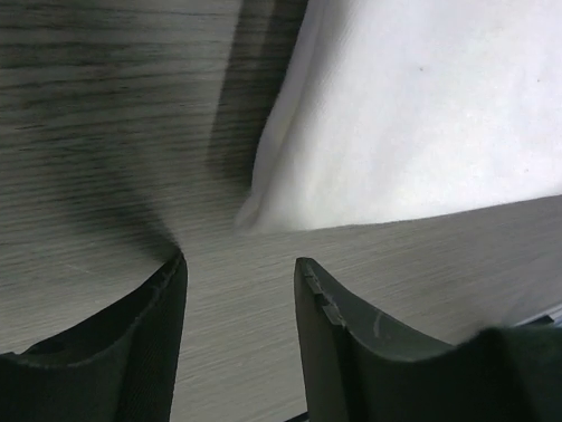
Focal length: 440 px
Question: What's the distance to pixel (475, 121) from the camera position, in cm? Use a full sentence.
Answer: Looking through the camera, pixel (475, 121) is about 13.0 cm away.

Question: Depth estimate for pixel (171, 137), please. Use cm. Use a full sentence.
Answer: Pixel (171, 137) has a depth from the camera of 11.3 cm.

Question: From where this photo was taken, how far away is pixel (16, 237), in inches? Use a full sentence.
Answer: Relative to the camera, pixel (16, 237) sits at a depth of 4.3 in.

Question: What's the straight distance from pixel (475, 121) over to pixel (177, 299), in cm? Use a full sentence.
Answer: In the real scene, pixel (475, 121) and pixel (177, 299) are separated by 9.9 cm, point to point.

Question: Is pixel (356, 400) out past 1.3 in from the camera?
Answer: yes

